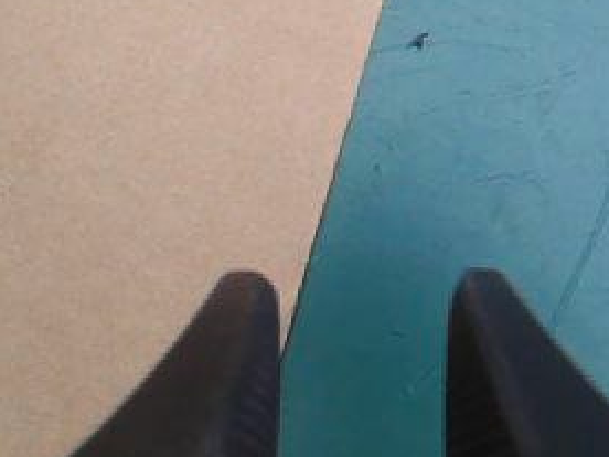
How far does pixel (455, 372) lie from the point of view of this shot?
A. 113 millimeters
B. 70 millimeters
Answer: A
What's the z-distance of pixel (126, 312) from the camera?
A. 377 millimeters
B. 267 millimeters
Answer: B
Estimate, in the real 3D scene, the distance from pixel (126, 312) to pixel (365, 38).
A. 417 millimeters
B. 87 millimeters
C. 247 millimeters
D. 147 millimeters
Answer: B
